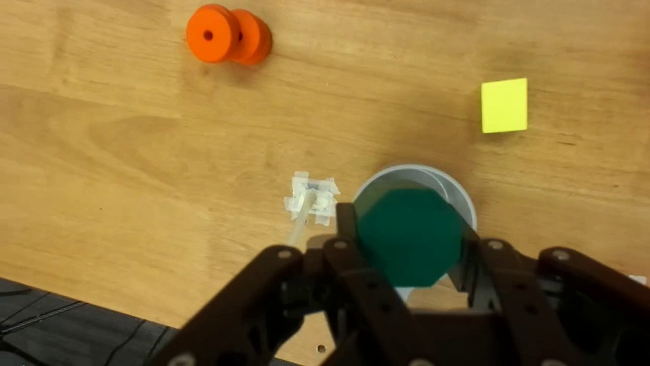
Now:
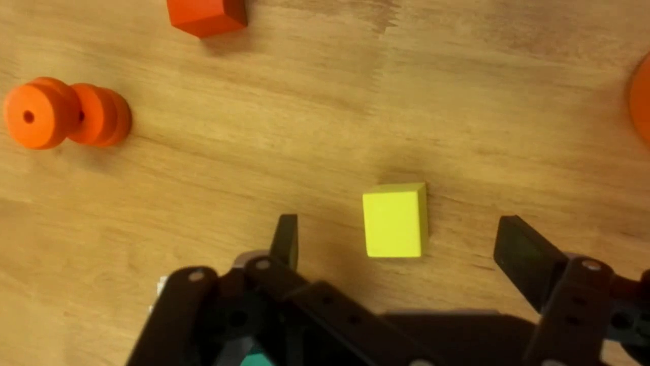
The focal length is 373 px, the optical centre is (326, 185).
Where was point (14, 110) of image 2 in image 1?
[196, 30]
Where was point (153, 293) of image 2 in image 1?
[287, 187]
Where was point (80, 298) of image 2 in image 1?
[223, 196]
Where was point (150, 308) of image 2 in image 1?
[285, 199]
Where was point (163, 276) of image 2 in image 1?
[297, 171]
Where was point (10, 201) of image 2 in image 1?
[161, 118]
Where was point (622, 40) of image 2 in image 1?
out of view
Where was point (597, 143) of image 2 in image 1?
out of view
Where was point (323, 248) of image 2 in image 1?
[435, 138]
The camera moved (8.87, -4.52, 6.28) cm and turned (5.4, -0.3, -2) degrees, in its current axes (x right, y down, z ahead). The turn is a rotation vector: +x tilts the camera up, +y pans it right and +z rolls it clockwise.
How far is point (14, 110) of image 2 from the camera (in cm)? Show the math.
Same point in image 1: (196, 30)
Lens distortion: small
With the camera's turn undone = (196, 30) rotated by (-5.4, 0.3, 2) degrees = (207, 66)
Shift in x = 207 - 14 = 193 px
Pixels from centre = 207 - 326 = -119 px
Depth = (focal length · move right - pixels from centre · move ahead) / shift = (373 · 8.87 - (-119) · 6.28) / 193 = (3308.51 - (-747.32)) / 193 = 4055.83 / 193 = 21.0 cm
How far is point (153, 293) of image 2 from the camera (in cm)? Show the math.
Same point in image 1: (287, 187)
Lens distortion: small
With the camera's turn undone = (287, 187) rotated by (-5.4, 0.3, 2) degrees = (288, 221)
Shift in x = 288 - 153 = 135 px
Pixels from centre = 288 - 326 = -38 px
Depth = (focal length · move right - pixels from centre · move ahead) / shift = (373 · 8.87 - (-38) · 6.28) / 135 = (3308.51 - (-238.64)) / 135 = 3547.15 / 135 = 26.3 cm
